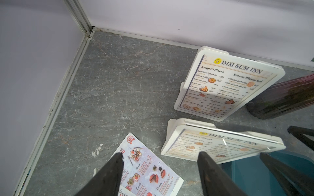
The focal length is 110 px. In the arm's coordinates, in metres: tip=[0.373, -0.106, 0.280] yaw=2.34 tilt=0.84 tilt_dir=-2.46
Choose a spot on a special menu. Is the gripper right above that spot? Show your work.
Special menu: at (146, 169)
Where the gripper would land: (150, 147)
Gap right in the picture ≈ -0.011 m
Gap up in the picture ≈ -0.057 m
Picture right, in the arm's axes = (cos(yaw), sin(yaw)) = (cos(2.34), sin(2.34)) = (-0.696, 0.718)
Picture up, in the arm's axes = (-sin(yaw), cos(yaw)) = (-0.718, -0.696)
Move = gap right × picture right + gap up × picture up = -0.011 × (-0.696, 0.718) + (-0.057) × (-0.718, -0.696) = (0.049, 0.032) m
New position = tip + move = (0.373, -0.106) + (0.049, 0.032) = (0.422, -0.074) m
Distance to move = √(0.049² + 0.032²) = 0.059 m
Lined up (within 0.02 m)? 0.059 ≥ 0.02, so no
